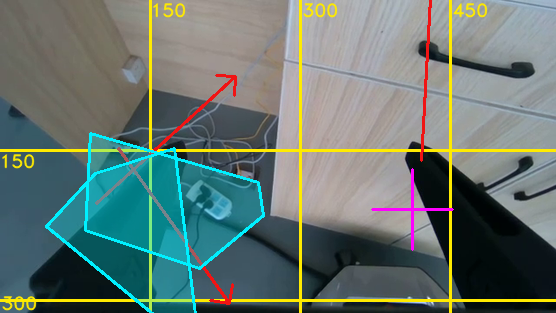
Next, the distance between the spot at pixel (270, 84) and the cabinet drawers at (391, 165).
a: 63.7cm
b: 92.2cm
a
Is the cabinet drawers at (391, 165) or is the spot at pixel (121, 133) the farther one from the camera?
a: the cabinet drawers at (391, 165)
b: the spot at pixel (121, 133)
b
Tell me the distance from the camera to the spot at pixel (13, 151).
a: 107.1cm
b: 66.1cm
a
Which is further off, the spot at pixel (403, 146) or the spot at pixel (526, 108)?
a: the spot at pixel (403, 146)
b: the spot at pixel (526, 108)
a
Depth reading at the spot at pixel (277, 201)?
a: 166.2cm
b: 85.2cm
b
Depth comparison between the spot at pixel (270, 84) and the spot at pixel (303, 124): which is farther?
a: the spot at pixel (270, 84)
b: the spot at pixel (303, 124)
a
